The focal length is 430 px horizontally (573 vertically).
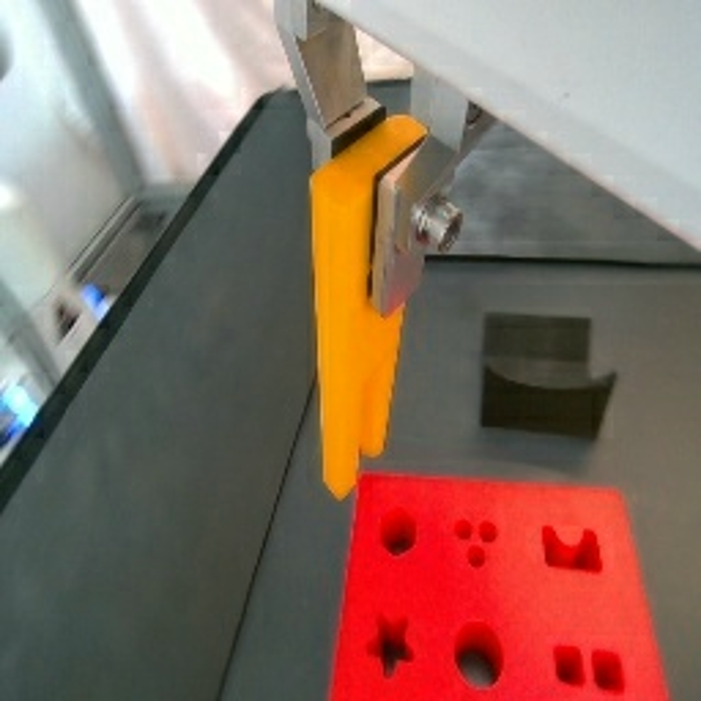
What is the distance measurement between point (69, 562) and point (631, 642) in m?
0.423

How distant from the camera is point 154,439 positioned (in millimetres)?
404

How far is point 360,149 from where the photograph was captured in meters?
0.122

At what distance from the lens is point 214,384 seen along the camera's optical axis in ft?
1.515

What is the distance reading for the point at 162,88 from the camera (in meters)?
0.890

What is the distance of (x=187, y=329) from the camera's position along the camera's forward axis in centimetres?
46.1

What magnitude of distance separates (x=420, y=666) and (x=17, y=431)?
0.511 metres

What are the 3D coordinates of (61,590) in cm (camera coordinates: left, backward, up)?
(21.5, -32.5, -13.6)

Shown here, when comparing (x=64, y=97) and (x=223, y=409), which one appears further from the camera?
(x=64, y=97)

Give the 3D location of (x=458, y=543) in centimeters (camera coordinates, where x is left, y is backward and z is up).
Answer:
(-9.9, -36.3, -12.1)

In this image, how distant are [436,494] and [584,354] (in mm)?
240

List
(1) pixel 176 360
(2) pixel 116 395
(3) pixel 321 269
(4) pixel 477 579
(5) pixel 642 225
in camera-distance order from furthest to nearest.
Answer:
(5) pixel 642 225, (1) pixel 176 360, (2) pixel 116 395, (4) pixel 477 579, (3) pixel 321 269

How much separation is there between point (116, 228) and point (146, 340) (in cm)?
64.2

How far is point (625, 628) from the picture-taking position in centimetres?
30.9

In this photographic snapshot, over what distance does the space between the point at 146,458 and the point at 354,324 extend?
1.038 feet

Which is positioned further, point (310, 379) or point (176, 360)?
point (310, 379)

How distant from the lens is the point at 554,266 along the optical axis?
600 mm

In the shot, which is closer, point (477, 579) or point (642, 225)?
point (477, 579)

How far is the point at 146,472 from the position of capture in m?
0.391

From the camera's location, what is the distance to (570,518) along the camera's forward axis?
0.357 meters

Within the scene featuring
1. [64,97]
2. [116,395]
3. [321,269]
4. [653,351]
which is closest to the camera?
[321,269]

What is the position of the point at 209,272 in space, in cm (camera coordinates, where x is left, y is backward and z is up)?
(15.6, -50.2, 7.1)

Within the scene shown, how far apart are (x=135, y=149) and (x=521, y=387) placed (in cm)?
93.2
